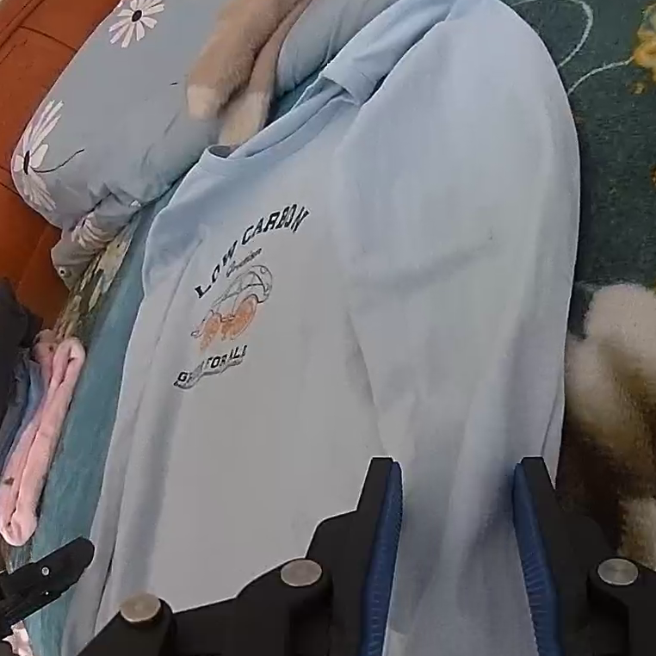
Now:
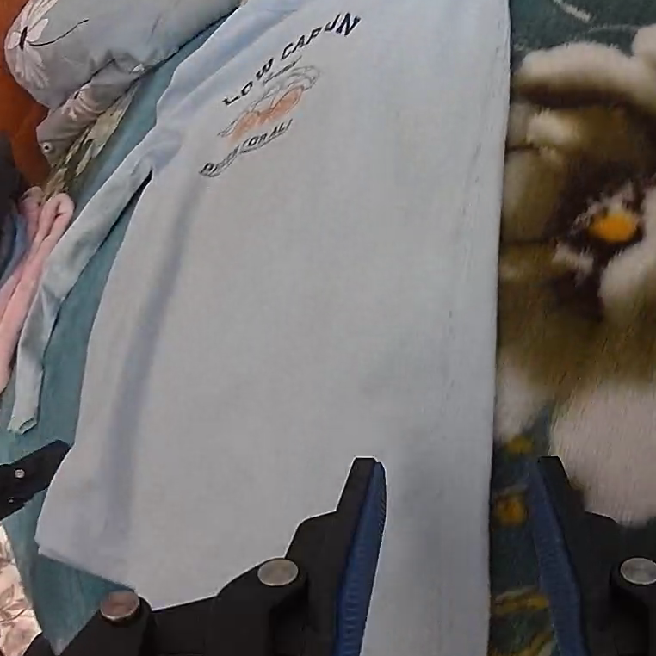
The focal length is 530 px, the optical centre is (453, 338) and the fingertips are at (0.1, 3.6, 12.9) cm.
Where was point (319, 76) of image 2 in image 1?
[272, 285]
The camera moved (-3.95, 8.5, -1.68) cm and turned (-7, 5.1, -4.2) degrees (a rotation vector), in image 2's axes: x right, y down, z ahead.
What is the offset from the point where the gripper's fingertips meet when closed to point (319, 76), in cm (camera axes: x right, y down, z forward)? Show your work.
In image 1: (272, 285)
Lens distortion: too large to triangulate
Depth ≈ 27.2 cm
Right of the camera ≈ -7.7 cm
Down from the camera ≈ -15.1 cm
From the fingertips = (right, down, depth) − fingertips = (-7.7, -15.1, 27.2) − (0.1, 3.6, 12.9) = (-7.8, -18.7, 14.3) cm
Would the fingertips close on that exact spot? no
